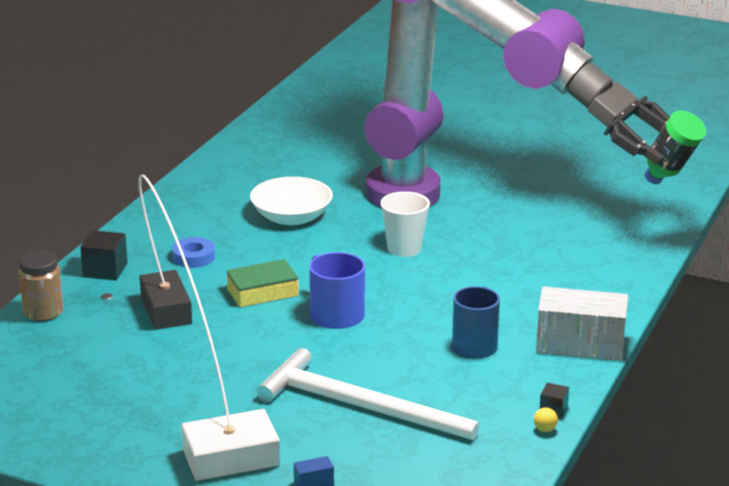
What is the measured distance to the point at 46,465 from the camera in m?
2.299

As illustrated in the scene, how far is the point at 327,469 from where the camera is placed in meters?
2.246

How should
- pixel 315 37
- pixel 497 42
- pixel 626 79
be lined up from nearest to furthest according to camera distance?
1. pixel 497 42
2. pixel 626 79
3. pixel 315 37

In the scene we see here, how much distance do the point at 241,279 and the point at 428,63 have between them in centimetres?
49.0

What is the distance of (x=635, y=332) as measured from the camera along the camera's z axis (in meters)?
2.600

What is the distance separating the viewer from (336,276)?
2.655 meters

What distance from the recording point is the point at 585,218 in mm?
2921

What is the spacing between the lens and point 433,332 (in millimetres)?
2598

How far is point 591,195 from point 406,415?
0.768 metres

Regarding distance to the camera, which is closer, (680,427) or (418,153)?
(418,153)

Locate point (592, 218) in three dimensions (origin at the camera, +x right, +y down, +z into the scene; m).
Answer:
(0.381, -0.041, 2.921)

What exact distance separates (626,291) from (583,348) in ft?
0.697

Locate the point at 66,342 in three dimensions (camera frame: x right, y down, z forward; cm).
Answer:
(-43.7, 14.7, 256.9)

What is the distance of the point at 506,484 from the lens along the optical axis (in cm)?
226.5

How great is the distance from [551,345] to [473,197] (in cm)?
51.2

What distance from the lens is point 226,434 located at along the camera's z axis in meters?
2.288

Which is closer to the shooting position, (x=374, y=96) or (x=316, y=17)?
(x=374, y=96)
